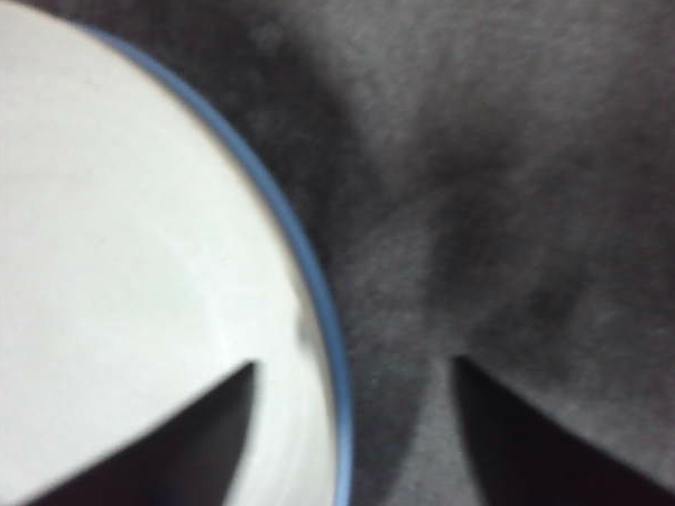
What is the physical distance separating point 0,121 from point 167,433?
10.9 cm

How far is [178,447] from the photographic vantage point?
0.273 ft

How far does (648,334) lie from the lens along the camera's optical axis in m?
0.11

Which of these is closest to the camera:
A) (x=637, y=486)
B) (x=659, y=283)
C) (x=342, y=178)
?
(x=637, y=486)

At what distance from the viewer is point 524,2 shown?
0.10m

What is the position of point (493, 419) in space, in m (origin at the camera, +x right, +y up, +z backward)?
(0.029, -0.031, -0.093)

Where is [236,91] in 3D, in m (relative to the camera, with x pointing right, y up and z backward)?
(-0.027, 0.043, -0.135)

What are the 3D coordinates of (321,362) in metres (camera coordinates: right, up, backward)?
(-0.004, -0.026, -0.117)

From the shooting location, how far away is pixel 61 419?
0.17 meters

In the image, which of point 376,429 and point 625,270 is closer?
point 625,270

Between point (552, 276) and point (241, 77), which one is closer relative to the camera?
point (552, 276)

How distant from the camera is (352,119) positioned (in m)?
0.12

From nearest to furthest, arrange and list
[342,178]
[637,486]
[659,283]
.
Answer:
[637,486]
[659,283]
[342,178]

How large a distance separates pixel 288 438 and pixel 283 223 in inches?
2.37

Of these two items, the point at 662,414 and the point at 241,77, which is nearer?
the point at 662,414

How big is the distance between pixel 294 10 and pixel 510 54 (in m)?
0.05

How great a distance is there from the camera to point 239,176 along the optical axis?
110 millimetres

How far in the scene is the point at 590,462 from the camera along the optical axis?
7.5 cm

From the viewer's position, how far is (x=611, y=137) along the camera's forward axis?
103mm

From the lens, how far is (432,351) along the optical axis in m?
0.13

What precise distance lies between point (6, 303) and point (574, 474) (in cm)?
17.7

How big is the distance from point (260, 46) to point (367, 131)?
0.04 metres

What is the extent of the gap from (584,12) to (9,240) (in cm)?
17.4
